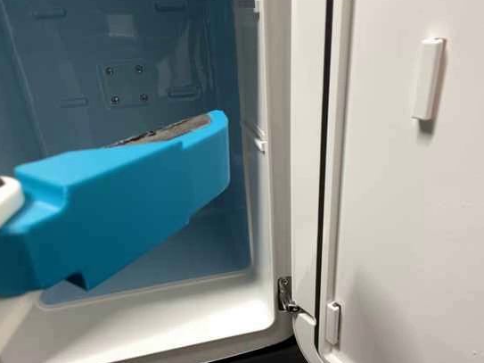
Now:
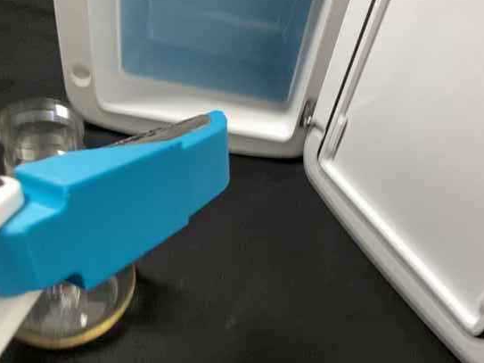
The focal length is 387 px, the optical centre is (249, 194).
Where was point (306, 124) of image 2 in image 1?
[287, 307]
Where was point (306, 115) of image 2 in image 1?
[283, 296]
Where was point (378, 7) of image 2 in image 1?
[332, 182]
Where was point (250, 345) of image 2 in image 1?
out of view
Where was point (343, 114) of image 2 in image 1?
[332, 301]
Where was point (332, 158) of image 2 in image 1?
[337, 349]
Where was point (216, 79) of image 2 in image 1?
[160, 264]
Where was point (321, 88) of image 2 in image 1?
[291, 265]
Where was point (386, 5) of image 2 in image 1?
[340, 178]
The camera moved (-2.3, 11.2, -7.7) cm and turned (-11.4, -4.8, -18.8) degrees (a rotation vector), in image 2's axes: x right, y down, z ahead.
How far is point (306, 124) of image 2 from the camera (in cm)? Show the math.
In image 1: (287, 307)
Lens distortion: small
With the camera's turn undone = (287, 307) rotated by (11.4, 4.8, 18.8) degrees = (292, 240)
Parallax in y = 240 - 124 = 116 px
Pixels from centre = 240 - 194 = 46 px
Depth = (focal length · move down - pixels from centre · move ahead) / parallax = (387 · 11.2 - 46 · (-7.7)) / 116 = (4334.4 - (-354.2)) / 116 = 4688.6 / 116 = 40.4 cm
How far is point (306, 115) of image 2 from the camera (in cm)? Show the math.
In image 1: (283, 296)
Lens distortion: small
With the camera's turn undone = (283, 296) rotated by (11.4, 4.8, 18.8) degrees = (292, 229)
Parallax in y = 229 - 115 = 114 px
Pixels from centre = 229 - 194 = 35 px
Depth = (focal length · move down - pixels from centre · move ahead) / parallax = (387 · 11.2 - 35 · (-7.7)) / 114 = (4334.4 - (-269.5)) / 114 = 4603.9 / 114 = 40.4 cm
